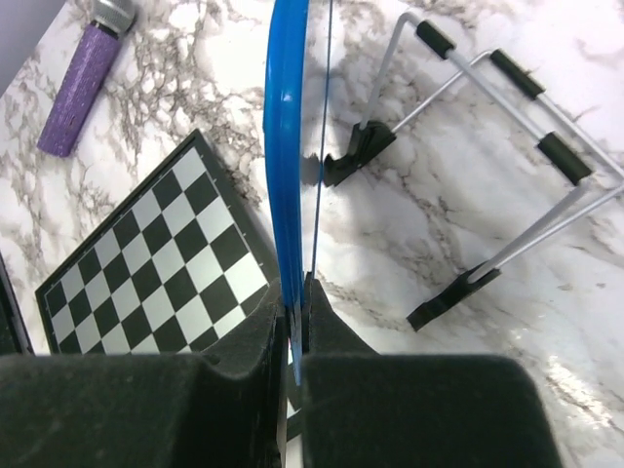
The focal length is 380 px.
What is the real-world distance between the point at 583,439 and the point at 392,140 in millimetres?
259

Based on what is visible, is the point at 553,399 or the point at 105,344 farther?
the point at 105,344

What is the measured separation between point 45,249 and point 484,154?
574 millimetres

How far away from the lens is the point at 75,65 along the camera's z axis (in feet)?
1.671

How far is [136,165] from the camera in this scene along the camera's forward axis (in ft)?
1.580

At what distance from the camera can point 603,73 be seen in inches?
11.02

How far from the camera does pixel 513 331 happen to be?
0.910 feet

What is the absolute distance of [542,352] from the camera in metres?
0.268

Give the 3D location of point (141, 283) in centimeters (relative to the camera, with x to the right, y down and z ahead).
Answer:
(-18.8, 5.1, 41.4)

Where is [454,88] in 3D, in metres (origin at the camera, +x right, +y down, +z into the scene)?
(0.120, -0.126, 0.325)

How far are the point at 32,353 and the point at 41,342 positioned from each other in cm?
2.7

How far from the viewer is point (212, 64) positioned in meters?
0.453

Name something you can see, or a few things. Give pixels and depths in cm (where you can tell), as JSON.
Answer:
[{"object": "wire stand", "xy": [564, 158]}, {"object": "purple tube", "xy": [83, 88], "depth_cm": 51.8}]

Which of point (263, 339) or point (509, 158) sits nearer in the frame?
point (263, 339)

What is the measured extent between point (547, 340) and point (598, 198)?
107 millimetres

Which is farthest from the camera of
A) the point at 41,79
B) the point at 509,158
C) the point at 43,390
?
the point at 41,79

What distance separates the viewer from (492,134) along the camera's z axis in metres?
0.306

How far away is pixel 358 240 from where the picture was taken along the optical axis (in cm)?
34.0
